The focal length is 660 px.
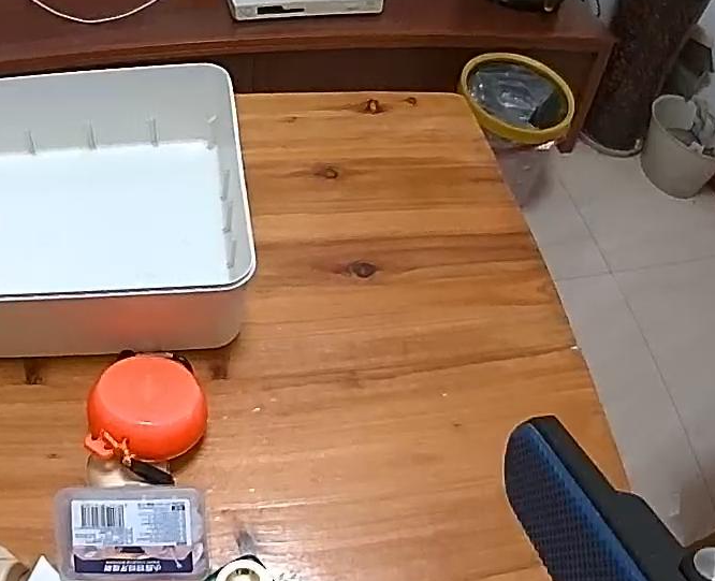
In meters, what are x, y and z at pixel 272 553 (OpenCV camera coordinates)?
(-0.048, 0.164, 0.388)

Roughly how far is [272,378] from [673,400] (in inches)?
44.11

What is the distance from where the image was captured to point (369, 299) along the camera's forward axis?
1.701 ft

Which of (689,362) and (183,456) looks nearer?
(183,456)

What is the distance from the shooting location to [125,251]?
1.659ft

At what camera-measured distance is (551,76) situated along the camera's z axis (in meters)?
1.378

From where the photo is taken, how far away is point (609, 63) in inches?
61.13

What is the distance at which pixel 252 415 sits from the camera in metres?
0.443

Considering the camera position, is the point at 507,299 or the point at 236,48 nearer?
the point at 507,299

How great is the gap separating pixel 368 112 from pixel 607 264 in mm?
1013

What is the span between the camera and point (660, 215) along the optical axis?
5.306 feet

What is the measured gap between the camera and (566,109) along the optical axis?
4.375 feet

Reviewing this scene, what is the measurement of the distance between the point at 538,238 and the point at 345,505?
117.9cm

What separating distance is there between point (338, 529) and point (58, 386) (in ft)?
0.709

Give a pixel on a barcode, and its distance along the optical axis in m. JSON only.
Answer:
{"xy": [102, 517], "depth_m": 0.340}

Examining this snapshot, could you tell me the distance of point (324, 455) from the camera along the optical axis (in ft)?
1.426

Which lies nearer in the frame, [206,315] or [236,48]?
[206,315]

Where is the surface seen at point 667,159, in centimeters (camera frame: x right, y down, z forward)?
(83.5, -32.2, 160.2)
